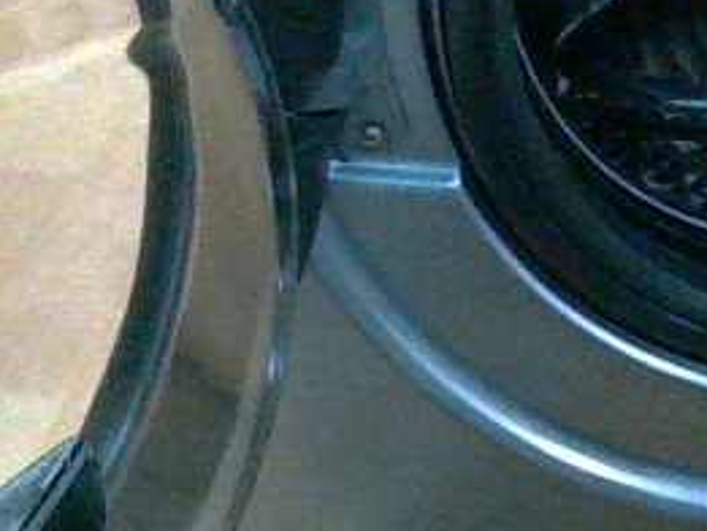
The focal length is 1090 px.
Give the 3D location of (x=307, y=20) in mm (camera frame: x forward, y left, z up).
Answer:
(362, 15, 81)

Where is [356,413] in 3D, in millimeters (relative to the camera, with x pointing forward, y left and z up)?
(506, -2, -69)

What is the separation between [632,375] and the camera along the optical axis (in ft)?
1.58

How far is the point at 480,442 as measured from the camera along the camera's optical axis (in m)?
0.51

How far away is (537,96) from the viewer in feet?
1.48

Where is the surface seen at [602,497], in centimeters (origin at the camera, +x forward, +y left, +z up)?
(51.5, -12.1, -11.2)

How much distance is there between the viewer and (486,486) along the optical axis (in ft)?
1.71

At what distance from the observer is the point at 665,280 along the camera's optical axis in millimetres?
479

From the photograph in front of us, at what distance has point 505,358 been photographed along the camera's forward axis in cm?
48.7

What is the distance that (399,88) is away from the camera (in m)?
0.42

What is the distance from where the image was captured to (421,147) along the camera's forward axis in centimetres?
43.2

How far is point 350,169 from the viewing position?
1.429 ft
